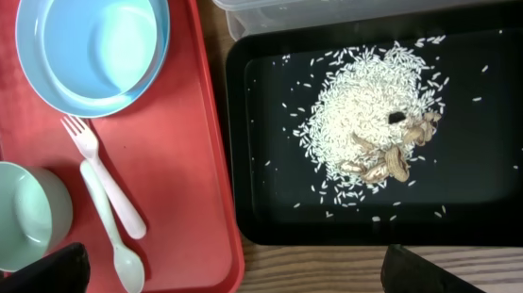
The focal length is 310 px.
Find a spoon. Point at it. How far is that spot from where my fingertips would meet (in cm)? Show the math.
Where the fingertips would meet: pixel (234, 258), depth ≈ 9.5 cm
Spoon: pixel (127, 261), depth ≈ 33.4 cm
Ahead = object depth - fingertip depth = 33.4 - 9.5 = 23.9 cm
Right of the fingertips ≈ -11.7 cm
Down from the fingertips ≈ 9.2 cm
Total distance = √(ahead² + right² + down²) = √(23.9² + (-11.7)² + 9.2²) = 28.2 cm
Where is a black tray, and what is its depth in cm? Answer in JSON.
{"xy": [484, 142], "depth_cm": 26.2}
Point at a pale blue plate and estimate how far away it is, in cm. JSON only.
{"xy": [93, 23], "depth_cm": 33.3}
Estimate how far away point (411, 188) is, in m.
0.277
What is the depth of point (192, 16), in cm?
31.0
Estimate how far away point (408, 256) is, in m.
0.083
